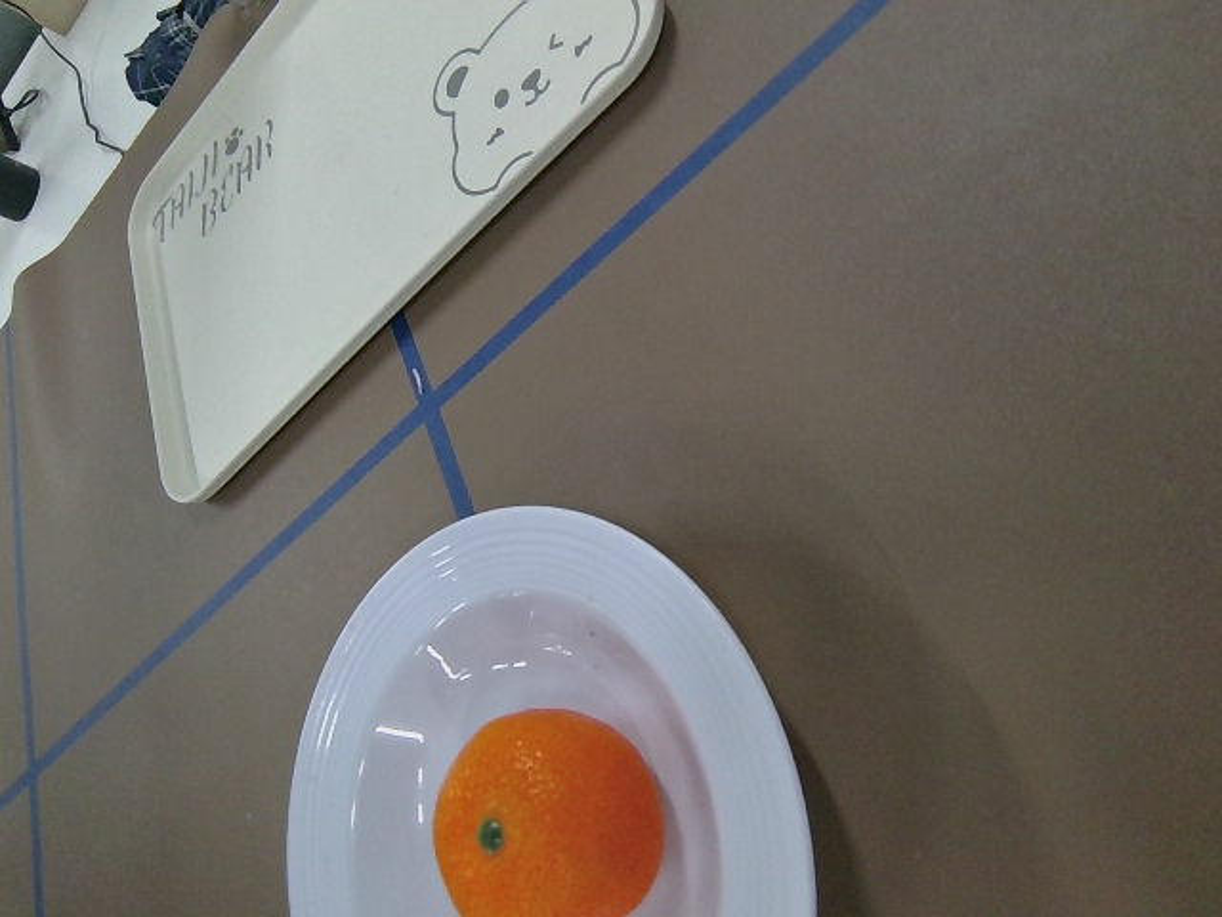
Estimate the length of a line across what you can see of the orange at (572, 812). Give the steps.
Actual span ≈ 7.2 cm
Edge pixels: (436, 812), (661, 812)
Span in pixels = 661 − 436 = 225 px
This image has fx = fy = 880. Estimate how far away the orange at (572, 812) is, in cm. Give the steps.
Depth = focal length × actual span ÷ span in pixels = 880 × 7.2 ÷ 225 = 28.2 cm
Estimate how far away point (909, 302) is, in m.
0.283
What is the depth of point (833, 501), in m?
0.284
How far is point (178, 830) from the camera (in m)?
0.461
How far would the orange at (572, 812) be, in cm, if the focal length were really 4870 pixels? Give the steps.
Depth = focal length × actual span ÷ span in pixels = 4870 × 7.2 ÷ 225 = 155.8 cm
